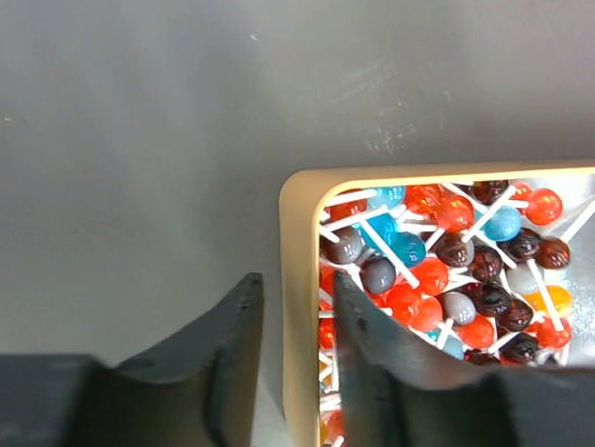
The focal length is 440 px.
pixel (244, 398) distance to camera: 4.3 inches
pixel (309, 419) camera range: 5.2 inches
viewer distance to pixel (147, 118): 5.8 inches
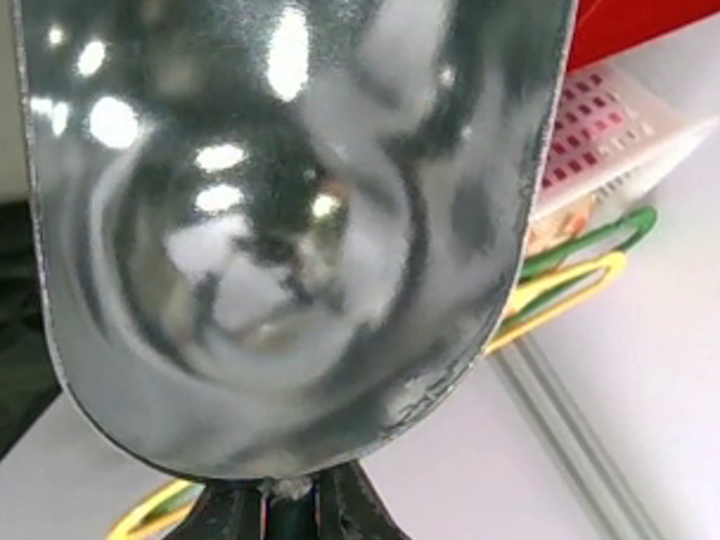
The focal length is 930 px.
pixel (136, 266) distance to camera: 4.0 inches
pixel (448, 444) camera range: 29.2 inches
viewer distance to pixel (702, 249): 26.1 inches
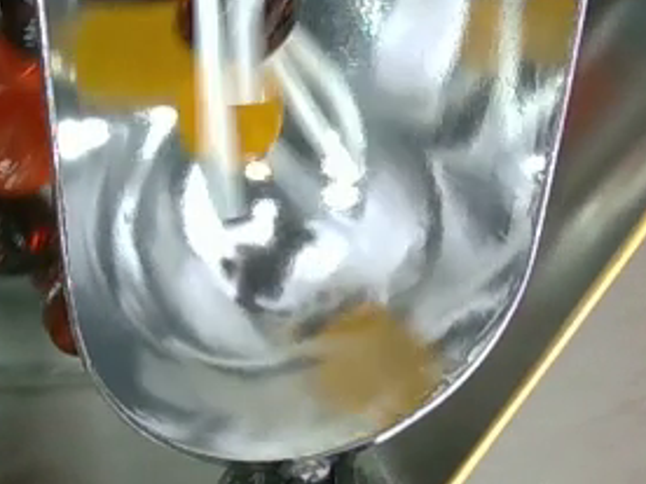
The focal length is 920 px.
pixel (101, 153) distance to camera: 4.2 inches
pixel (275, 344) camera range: 4.5 inches
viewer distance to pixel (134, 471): 7.8 inches
